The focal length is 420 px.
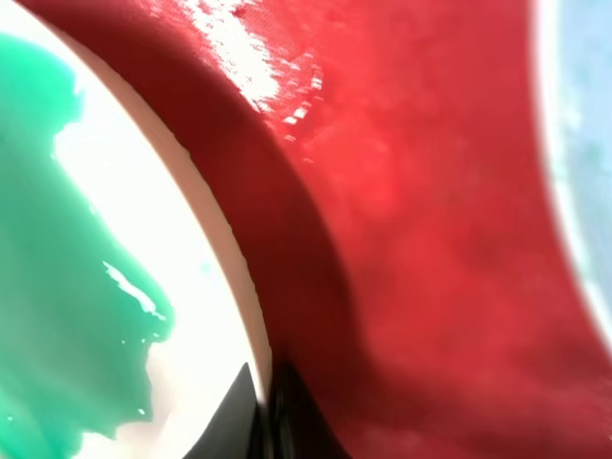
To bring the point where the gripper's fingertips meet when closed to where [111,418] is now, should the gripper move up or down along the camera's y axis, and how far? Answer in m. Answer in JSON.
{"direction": "down", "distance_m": 0.025}

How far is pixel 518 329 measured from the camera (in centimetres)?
7.8

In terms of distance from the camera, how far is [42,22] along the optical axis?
3.56 inches

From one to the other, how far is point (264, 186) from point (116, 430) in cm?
9.7

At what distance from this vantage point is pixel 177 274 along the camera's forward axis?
106 mm

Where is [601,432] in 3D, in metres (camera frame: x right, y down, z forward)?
(0.053, 0.037, 0.079)

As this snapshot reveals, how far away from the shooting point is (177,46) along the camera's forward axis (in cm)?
8.2

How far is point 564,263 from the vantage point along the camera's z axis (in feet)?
0.237

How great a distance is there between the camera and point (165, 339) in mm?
112

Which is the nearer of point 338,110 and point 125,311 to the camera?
point 338,110

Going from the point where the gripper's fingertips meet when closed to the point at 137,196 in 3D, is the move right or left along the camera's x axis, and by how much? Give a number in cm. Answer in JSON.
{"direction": "left", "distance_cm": 3.5}

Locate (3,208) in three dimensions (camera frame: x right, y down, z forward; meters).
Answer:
(-0.095, -0.007, 0.121)

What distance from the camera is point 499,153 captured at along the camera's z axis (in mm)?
70

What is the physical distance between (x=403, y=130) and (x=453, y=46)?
0.59 inches

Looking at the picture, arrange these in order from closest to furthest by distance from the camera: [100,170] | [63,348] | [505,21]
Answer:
[505,21]
[100,170]
[63,348]

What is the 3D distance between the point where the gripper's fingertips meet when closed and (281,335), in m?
0.010

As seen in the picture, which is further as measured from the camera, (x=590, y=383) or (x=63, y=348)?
(x=63, y=348)

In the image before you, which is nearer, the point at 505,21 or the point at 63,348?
the point at 505,21

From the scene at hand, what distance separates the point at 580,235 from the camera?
0.228 ft

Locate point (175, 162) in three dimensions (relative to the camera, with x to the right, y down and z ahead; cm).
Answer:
(-2.9, -1.5, 8.9)

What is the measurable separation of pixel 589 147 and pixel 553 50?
15 mm

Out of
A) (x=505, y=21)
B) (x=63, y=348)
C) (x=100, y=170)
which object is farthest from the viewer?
(x=63, y=348)

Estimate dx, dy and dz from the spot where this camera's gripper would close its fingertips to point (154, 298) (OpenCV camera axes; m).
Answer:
(-0.033, -0.015, 0.016)

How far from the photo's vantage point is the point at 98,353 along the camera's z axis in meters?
0.121

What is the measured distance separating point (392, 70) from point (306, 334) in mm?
57

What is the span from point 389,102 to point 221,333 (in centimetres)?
6.7

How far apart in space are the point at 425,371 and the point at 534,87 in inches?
2.20
